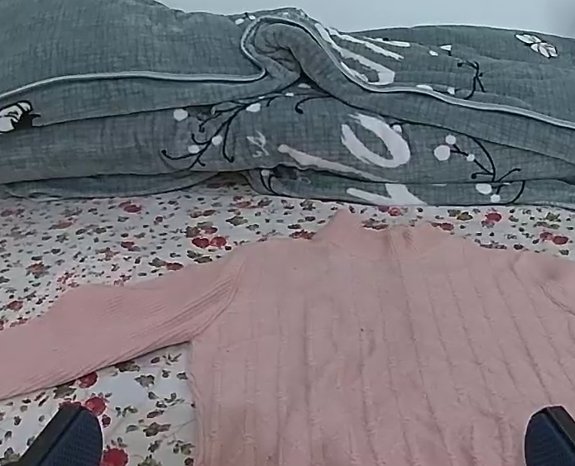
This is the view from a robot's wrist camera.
The segment joining the grey quilt at 289,121 and the bed at 124,262 has a length of 27.9 cm.
Measured from the camera, the bed at 124,262 is 56.4 cm away.
From the lens, the surface at 2,138 is about 64.4 cm away.
The real-world distance between the surface at 548,2 and the surface at 2,138 is approximately 100.3 cm.
The distance from the surface at 195,362 to the surface at 467,11 is 84.0 cm.
Of the surface at 467,11 and the grey quilt at 289,121, the more distant from the viewpoint is the surface at 467,11.
Of the surface at 548,2 and the surface at 246,250, the camera is closer to the surface at 246,250.
